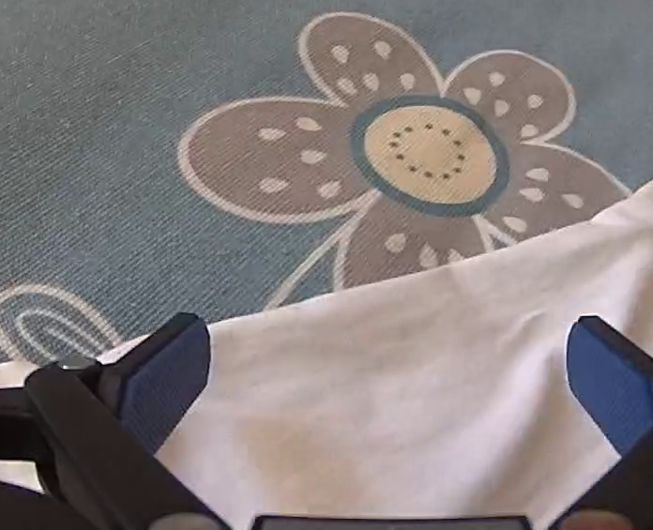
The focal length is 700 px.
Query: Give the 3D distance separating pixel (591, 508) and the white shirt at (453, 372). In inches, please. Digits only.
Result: 4.9
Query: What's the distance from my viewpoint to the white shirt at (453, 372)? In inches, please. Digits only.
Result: 7.5
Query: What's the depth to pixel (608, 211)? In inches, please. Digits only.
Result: 9.0
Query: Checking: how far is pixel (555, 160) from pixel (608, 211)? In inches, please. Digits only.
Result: 1.2
